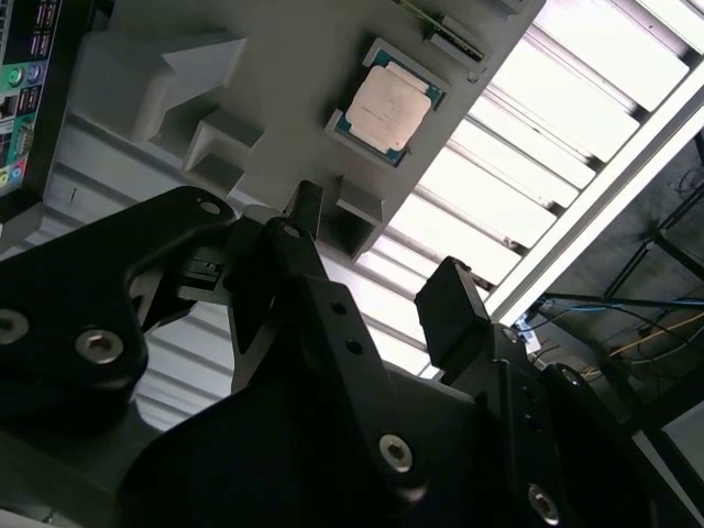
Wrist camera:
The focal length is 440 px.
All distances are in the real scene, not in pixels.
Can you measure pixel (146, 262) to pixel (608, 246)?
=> About 1398 mm
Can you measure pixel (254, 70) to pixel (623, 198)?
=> About 270 mm
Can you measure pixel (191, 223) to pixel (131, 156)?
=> About 252 mm
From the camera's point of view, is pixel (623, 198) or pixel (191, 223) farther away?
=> Pixel (623, 198)
